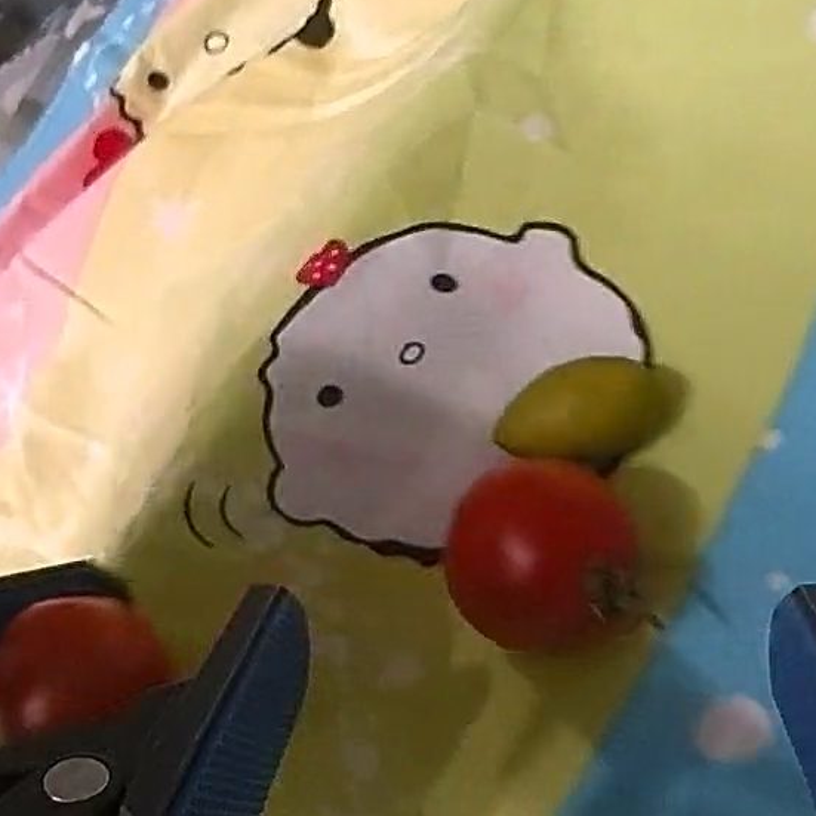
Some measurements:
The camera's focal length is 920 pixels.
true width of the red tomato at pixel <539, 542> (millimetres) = 32
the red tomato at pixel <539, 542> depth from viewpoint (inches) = 5.5
